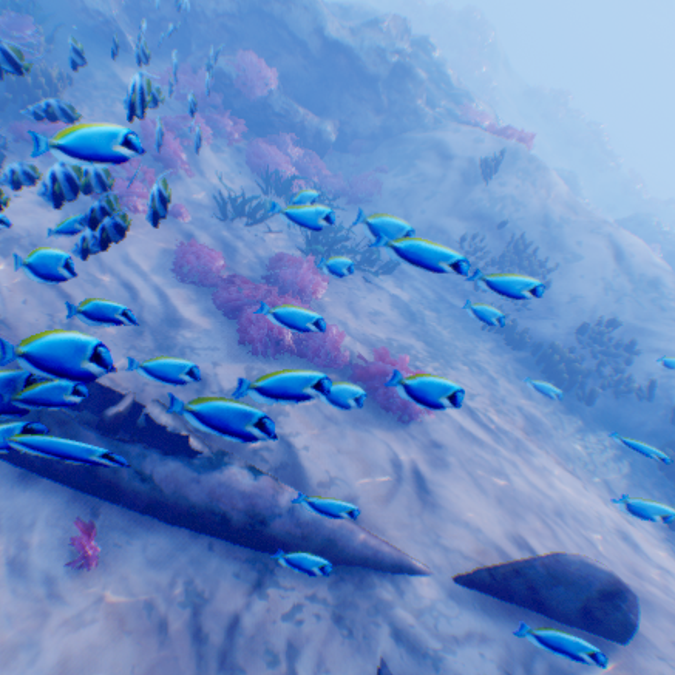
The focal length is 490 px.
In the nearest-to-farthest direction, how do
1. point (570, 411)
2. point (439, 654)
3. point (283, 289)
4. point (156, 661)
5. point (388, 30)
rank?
point (156, 661), point (439, 654), point (283, 289), point (570, 411), point (388, 30)

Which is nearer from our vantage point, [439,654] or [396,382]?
[396,382]

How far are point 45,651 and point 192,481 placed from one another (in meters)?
2.01

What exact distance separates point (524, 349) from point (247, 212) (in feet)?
25.2

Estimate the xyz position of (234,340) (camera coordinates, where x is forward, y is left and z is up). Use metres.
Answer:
(8.72, 1.87, -0.03)

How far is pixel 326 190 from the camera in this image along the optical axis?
14.8 meters

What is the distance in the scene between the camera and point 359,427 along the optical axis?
311 inches

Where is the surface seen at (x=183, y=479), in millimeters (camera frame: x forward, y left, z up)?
(5715, 1816, -1639)

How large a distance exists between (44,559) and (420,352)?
301 inches

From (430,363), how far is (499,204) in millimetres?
6672

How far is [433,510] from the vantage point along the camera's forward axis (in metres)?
6.70

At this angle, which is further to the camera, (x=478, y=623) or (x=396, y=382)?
(x=478, y=623)

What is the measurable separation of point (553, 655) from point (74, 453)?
5318 mm

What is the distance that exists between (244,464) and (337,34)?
45.2 ft

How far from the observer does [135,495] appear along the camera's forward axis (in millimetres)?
5739

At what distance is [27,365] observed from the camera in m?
2.66

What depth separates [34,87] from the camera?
401 inches

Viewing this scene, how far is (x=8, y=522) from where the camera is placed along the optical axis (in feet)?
17.4

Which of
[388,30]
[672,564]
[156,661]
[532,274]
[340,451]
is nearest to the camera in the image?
[156,661]

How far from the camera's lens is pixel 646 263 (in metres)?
14.1

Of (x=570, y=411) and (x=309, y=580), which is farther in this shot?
(x=570, y=411)

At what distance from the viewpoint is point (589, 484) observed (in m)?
9.23

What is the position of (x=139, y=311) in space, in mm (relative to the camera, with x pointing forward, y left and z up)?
(8459, 3511, 482)
